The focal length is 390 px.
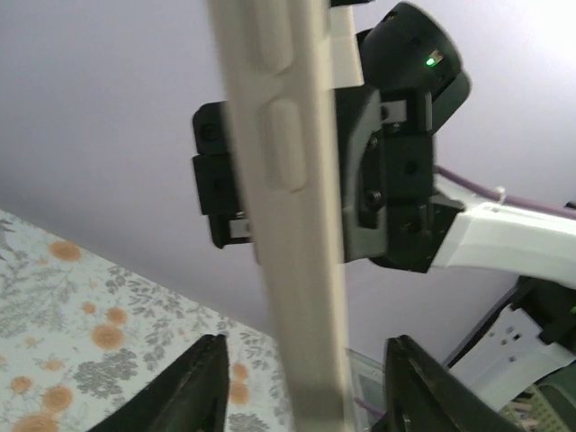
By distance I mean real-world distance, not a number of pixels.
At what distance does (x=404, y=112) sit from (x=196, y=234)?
0.583 meters

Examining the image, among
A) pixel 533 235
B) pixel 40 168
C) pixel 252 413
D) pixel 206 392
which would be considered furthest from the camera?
pixel 40 168

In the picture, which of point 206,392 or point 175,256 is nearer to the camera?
point 206,392

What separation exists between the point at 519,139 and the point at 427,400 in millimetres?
691

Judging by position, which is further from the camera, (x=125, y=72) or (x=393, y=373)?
(x=125, y=72)

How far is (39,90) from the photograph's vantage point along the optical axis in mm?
605

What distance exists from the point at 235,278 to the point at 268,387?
0.210 meters

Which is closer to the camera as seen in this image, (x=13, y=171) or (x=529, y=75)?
(x=529, y=75)

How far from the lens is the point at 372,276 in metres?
0.744

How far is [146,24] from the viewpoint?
572 millimetres

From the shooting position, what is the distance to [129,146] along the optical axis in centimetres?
64.1

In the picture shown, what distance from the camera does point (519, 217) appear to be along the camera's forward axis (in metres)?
0.304

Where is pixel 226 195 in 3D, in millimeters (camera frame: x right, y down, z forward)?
(-28, -9, 176)

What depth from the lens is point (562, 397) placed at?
2.963 feet

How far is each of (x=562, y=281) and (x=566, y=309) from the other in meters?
0.053

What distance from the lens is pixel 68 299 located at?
0.544 m

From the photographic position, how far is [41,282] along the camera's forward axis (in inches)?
21.35

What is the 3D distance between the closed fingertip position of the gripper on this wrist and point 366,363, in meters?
0.771

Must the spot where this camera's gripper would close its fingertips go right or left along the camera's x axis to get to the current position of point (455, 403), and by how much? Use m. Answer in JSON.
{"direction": "right", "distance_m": 0.021}

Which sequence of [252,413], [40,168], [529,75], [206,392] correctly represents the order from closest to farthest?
[206,392], [252,413], [529,75], [40,168]

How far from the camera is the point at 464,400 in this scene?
0.060 m

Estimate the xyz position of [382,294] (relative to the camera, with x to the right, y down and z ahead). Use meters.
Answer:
(0.187, 0.155, 0.761)

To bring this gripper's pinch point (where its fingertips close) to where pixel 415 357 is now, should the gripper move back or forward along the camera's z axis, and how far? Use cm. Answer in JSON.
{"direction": "back", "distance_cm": 1.9}

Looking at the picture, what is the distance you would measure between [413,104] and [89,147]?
61.0 centimetres

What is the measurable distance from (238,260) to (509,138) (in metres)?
0.513

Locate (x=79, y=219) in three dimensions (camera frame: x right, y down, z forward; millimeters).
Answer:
(-361, 6, 685)

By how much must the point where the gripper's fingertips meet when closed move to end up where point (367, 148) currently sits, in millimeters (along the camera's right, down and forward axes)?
(24, -59, 44)
